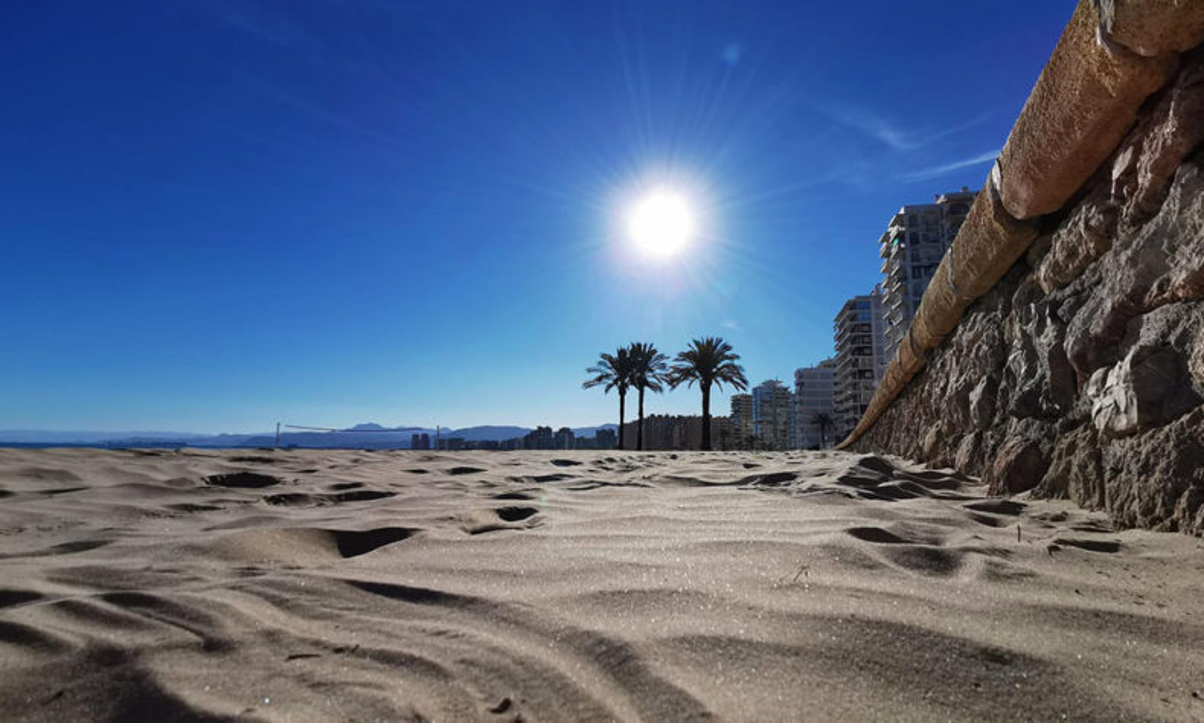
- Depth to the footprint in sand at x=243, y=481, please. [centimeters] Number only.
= 211.8
